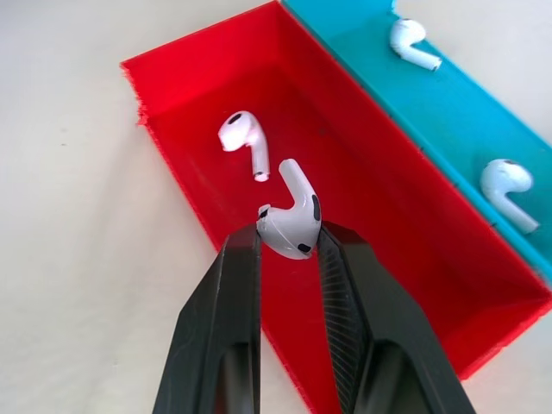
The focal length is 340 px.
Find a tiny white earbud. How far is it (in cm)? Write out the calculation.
Pixel: (407, 32)
Endpoints: (394, 23), (436, 69)
Span in pixels = √((436 − 394)² + (69 − 23)²) = 62 px
Real span ≈ 5.4 cm
Depth = focal length × real span ÷ span in pixels = 340 × 5.4 ÷ 62 = 29.6 cm
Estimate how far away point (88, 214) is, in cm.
24.0
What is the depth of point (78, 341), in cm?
20.8
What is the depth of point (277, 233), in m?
0.09
